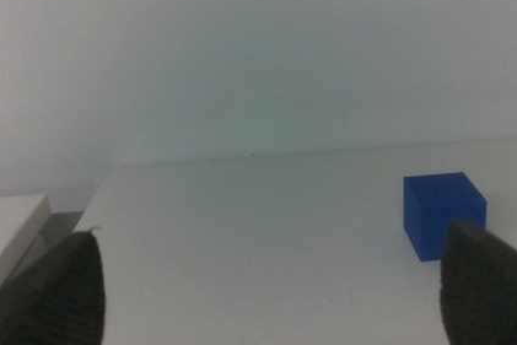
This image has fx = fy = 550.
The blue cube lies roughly 35.2 cm from the fingertips.
